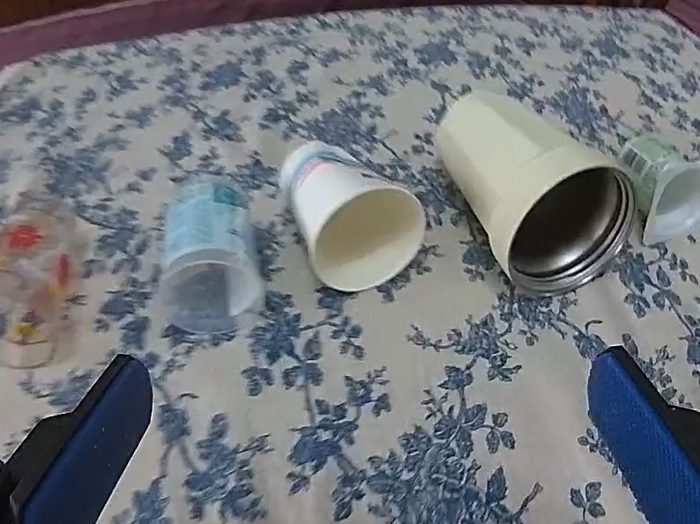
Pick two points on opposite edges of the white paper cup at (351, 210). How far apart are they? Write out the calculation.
Actual size ≈ 6.2 cm
Opposite edges: (300, 231), (404, 189)
Apparent size = √((404 − 300)² + (231 − 189)²) = 112 px
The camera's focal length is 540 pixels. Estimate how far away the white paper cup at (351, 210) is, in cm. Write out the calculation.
Distance = focal length × actual size ÷ apparent size = 540 × 6.2 ÷ 112 = 29.9 cm
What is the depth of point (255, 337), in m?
0.295
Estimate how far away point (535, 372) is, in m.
0.275
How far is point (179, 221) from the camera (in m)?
0.292
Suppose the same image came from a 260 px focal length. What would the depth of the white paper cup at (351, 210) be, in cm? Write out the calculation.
Distance = focal length × actual size ÷ apparent size = 260 × 6.2 ÷ 112 = 14.4 cm
